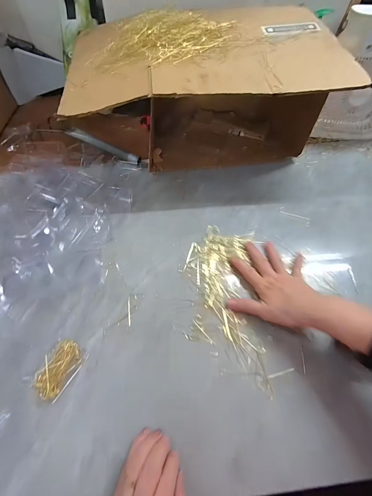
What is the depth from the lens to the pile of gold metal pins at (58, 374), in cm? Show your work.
Edges: (77, 343), (38, 394)
Actual size parallel to the image plane ~ 9.2 cm
Apparent size = sqrt((77 - 38)**2 + (394 - 343)**2) = 64 px
Focal length ~ 250 px
Depth = focal length * actual size / apparent size = 250 * 9.2 / 64 = 35.9 cm
